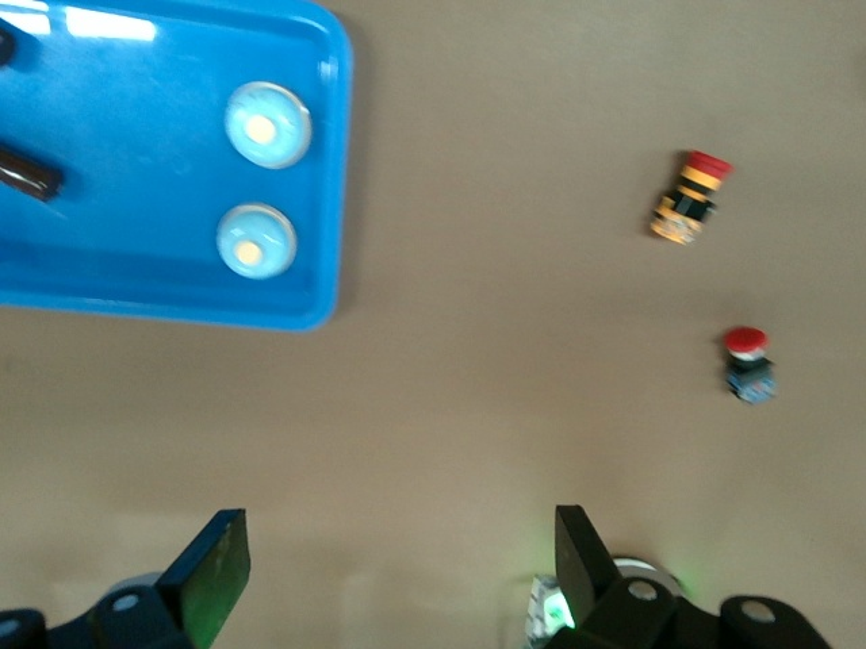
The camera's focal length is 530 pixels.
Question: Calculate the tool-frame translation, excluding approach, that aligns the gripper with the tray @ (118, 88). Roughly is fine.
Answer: 24 cm to the left; 22 cm up

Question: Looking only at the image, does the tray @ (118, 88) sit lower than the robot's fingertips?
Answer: no

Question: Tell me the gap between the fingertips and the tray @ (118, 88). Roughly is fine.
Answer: approximately 43 cm

